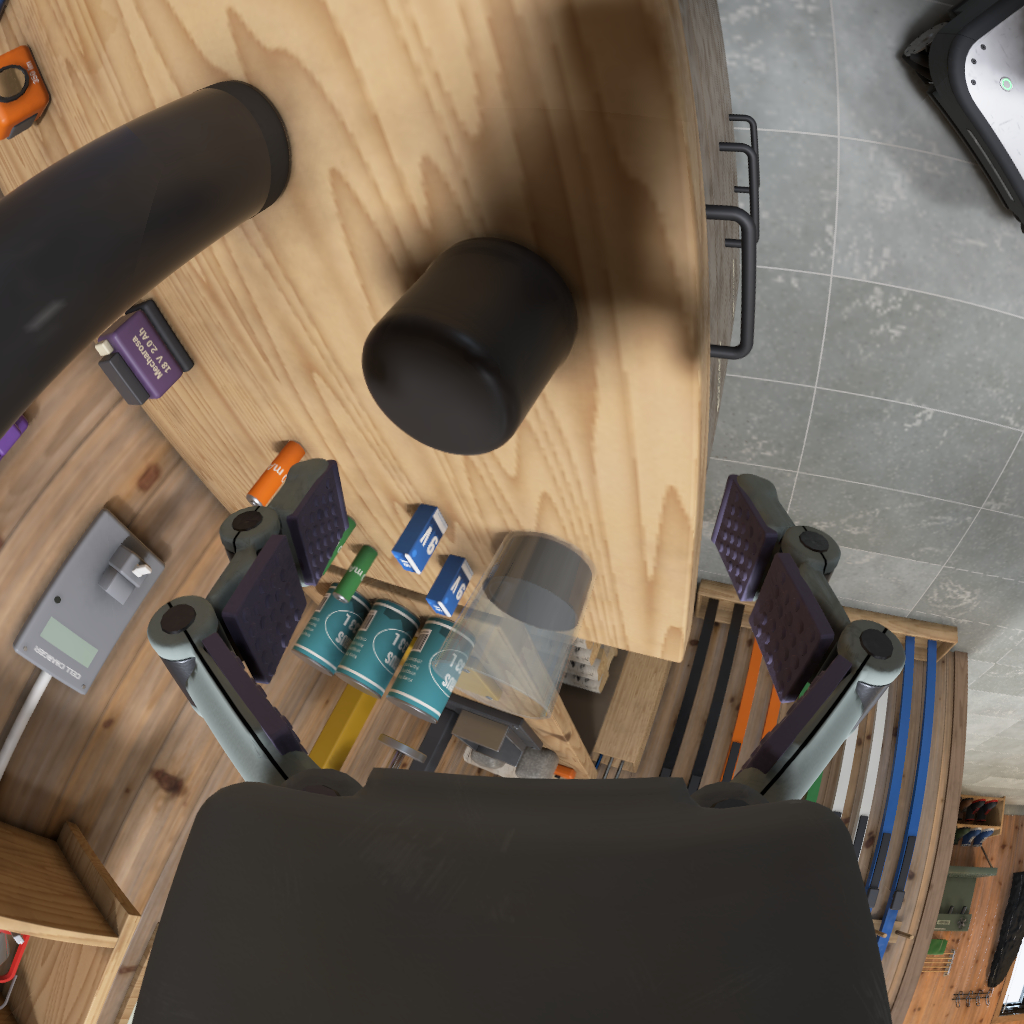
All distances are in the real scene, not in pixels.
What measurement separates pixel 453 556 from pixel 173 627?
36.7cm

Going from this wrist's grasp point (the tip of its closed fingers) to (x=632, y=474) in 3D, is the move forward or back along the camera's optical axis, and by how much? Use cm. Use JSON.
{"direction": "forward", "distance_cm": 13.5}

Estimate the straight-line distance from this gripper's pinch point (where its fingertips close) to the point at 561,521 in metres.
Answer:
0.202

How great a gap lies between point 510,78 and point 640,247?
80 mm

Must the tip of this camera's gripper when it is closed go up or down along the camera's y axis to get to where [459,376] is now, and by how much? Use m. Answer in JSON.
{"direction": "up", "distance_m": 0.043}

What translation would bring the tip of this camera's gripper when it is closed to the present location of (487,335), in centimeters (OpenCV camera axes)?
(-1.4, -5.6, 2.7)

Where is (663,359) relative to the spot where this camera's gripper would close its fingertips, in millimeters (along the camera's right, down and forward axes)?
(60, -62, 69)

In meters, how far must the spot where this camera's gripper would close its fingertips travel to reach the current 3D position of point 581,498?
0.175

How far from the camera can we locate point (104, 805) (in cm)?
47.8

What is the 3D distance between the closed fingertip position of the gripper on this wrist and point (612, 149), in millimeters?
125

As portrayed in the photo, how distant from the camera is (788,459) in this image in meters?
1.269

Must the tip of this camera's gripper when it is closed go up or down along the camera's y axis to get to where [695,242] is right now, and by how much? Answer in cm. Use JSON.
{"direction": "up", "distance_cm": 9.5}

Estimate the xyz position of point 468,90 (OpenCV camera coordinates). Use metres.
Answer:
(-0.016, -0.153, 0.142)

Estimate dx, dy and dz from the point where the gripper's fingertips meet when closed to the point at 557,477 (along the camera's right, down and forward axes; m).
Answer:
(0.022, -0.017, 0.164)

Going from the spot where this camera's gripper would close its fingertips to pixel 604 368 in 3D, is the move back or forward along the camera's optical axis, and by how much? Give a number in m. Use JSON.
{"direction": "forward", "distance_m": 0.087}

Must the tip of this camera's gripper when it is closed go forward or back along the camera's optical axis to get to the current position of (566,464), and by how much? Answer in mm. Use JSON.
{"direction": "forward", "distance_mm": 152}

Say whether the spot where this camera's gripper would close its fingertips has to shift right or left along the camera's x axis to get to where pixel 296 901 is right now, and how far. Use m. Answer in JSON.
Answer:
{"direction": "left", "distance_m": 0.026}

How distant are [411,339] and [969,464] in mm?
1472

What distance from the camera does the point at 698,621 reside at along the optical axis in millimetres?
1979

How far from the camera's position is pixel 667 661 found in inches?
67.26
